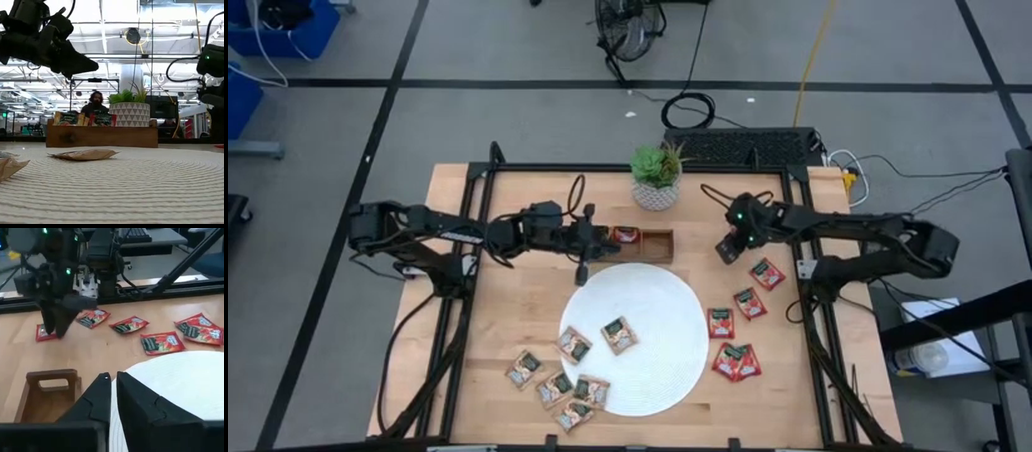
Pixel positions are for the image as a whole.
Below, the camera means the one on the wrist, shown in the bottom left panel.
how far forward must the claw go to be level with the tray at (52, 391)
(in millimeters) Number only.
164
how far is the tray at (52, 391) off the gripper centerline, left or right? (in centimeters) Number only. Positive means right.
-7.1
